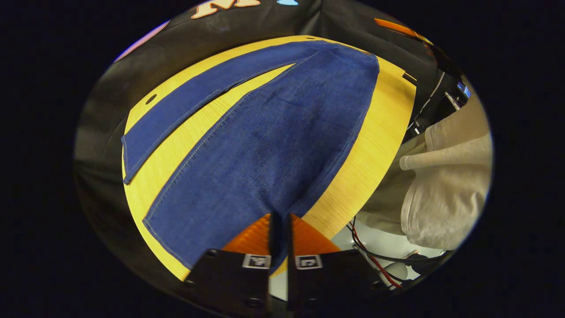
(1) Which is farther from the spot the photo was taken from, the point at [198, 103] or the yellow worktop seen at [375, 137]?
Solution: point at [198, 103]
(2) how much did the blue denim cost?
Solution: i can't tell the price from a photo.
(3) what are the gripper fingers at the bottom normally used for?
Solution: they're used for grabbing and holding things.
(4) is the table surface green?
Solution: no, it's yellow.
